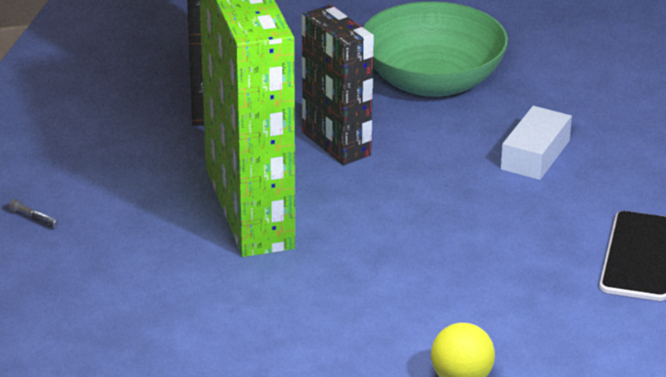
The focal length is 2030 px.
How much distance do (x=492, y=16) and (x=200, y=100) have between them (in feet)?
1.571

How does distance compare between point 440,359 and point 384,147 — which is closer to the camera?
point 440,359

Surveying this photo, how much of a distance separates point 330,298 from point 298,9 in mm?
660

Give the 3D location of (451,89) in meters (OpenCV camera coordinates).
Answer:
(0.150, -0.125, 2.560)

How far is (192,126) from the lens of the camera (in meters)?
2.546

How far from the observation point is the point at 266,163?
2.253 metres

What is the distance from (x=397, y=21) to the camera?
2680 millimetres

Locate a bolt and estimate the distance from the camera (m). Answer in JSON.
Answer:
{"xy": [31, 213], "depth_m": 2.368}

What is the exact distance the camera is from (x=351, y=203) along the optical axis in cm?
240.7

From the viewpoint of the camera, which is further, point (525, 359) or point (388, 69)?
point (388, 69)

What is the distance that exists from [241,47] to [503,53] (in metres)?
0.536

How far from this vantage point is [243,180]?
2257 mm

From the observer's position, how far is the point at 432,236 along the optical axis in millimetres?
2351

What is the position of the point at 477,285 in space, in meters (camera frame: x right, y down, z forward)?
(0.162, 0.109, 2.273)

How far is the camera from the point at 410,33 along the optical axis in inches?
105.82

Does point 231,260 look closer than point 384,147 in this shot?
Yes

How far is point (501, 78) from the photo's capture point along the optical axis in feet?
8.681

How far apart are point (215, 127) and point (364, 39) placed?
20.5 cm

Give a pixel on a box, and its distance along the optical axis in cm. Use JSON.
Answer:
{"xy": [250, 120], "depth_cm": 221.6}
